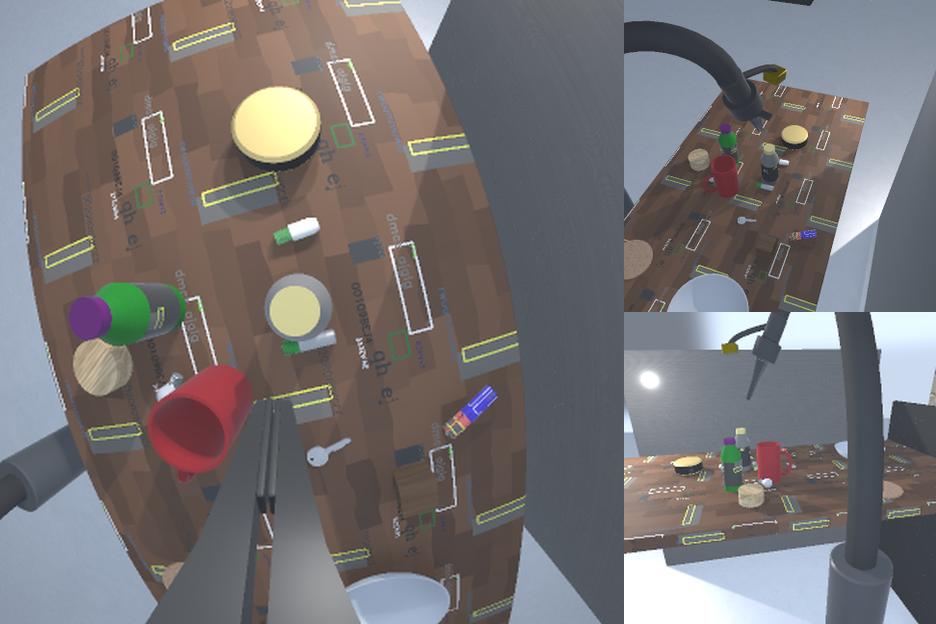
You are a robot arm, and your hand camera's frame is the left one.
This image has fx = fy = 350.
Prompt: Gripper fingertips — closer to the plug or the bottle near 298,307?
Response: The bottle

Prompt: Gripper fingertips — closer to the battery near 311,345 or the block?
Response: The battery

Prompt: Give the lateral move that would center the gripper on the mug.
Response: 3.5 inches to the left

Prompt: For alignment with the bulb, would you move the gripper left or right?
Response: Left

